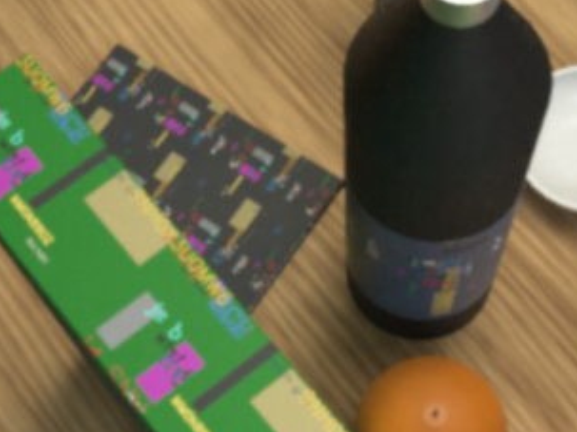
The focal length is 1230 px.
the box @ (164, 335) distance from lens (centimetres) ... 42
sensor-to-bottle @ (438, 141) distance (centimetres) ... 49
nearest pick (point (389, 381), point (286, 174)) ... point (389, 381)
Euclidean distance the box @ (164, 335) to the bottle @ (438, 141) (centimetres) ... 14
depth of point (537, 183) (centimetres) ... 72
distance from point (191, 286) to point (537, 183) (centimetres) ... 35
